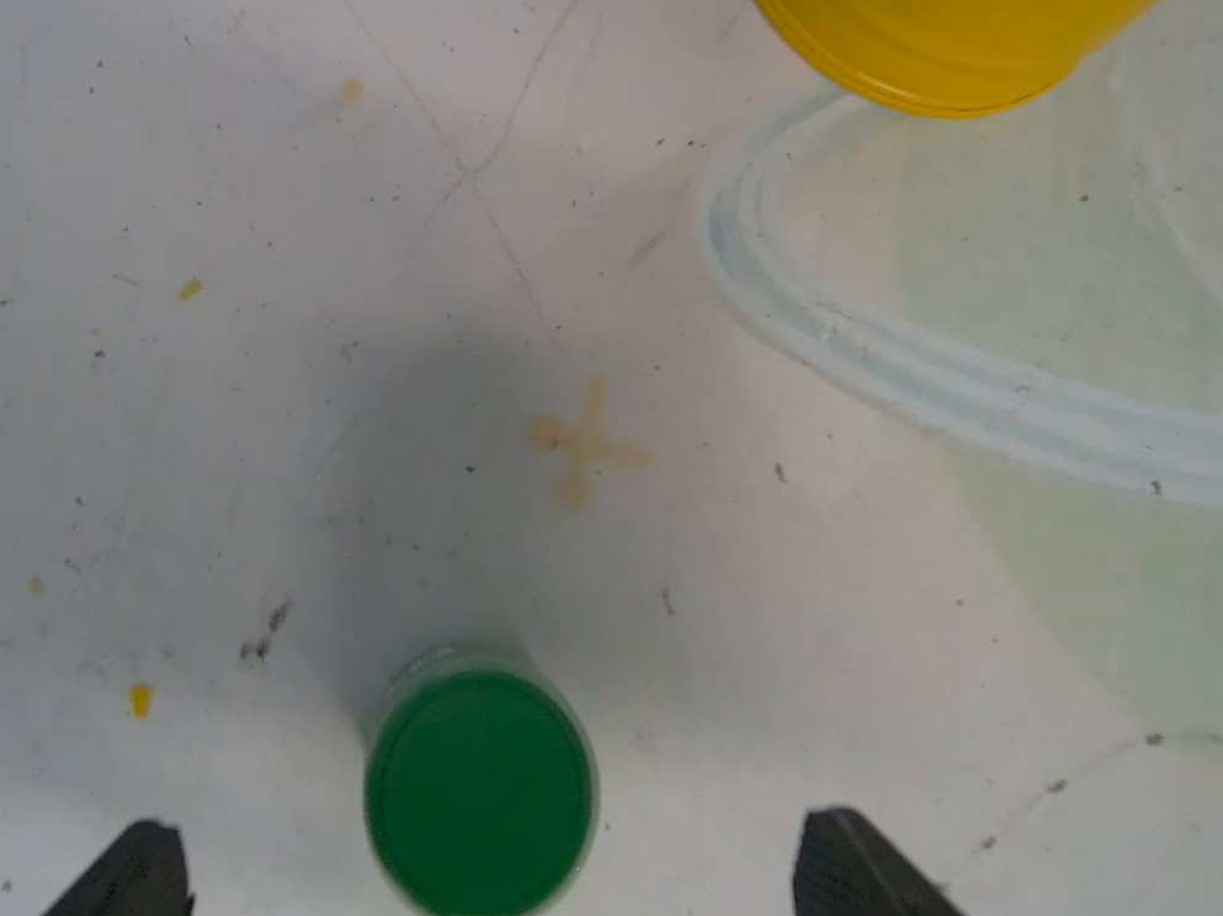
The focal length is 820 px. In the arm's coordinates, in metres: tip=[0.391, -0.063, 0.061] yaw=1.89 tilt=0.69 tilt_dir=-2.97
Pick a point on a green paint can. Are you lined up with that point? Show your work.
Green paint can: at (484, 759)
Where the gripper would land if it went straight down: (477, 781)
Error right in the picture ≈ 0.001 m
Error up in the picture ≈ 0.002 m
Picture right, in the arm's axes = (cos(yaw), sin(yaw)) = (cos(1.89), sin(1.89)) = (-0.314, 0.949)
Picture up, in the arm's axes = (-sin(yaw), cos(yaw)) = (-0.949, -0.314)
Move = error right × picture right + error up × picture up = 0.001 × (-0.314, 0.949) + 0.002 × (-0.949, -0.314) = (-0.002, 0.000) m
Goal = tip + move = (0.391, -0.063) + (-0.002, 0.000) = (0.389, -0.063) m
Length of the move = √((-0.002)² + 0.000²) = 0.002 m
Lined up (within 0.02 m)? 0.002 < 0.02, so yes
